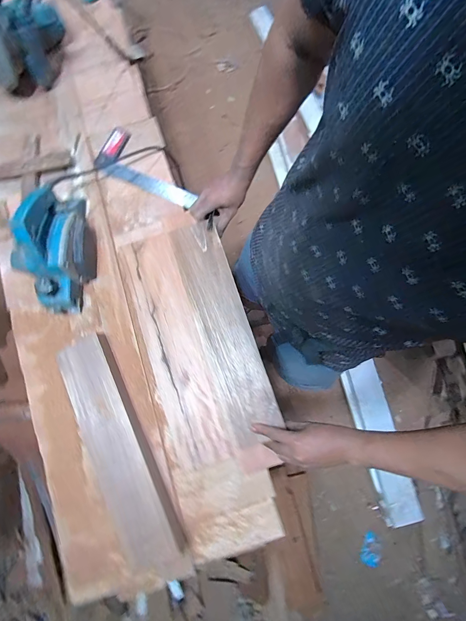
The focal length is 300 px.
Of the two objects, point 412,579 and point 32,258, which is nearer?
point 32,258

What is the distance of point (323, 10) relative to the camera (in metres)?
0.29

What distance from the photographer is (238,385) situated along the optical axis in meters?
0.57

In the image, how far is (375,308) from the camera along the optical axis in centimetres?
30.3

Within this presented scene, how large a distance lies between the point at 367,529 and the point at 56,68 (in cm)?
194.0

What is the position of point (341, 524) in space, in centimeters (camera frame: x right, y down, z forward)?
(45.5, 91.2, 122.7)

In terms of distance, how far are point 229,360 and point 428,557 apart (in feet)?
4.56

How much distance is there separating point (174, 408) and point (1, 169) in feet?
2.45

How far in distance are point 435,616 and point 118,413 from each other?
160.3 centimetres

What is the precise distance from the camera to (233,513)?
23.14 inches

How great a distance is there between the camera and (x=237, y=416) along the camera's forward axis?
55.6 cm

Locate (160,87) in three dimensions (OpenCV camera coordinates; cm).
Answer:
(-44.7, -134.3, 183.7)

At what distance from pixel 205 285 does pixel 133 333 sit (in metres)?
0.20

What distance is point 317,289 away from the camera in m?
0.35

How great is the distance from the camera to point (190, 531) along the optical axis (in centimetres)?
56.9

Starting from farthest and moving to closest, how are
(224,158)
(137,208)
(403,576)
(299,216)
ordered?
(224,158), (403,576), (137,208), (299,216)

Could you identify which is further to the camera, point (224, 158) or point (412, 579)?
point (224, 158)

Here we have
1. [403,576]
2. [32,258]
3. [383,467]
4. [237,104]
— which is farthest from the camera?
[237,104]

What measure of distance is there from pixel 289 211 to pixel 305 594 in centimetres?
144.6

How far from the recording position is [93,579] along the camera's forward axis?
1.816 feet

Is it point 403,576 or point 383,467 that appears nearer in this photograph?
point 383,467

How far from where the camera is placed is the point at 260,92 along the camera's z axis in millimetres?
461

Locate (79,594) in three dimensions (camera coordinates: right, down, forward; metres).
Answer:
(-0.305, 0.563, 0.548)
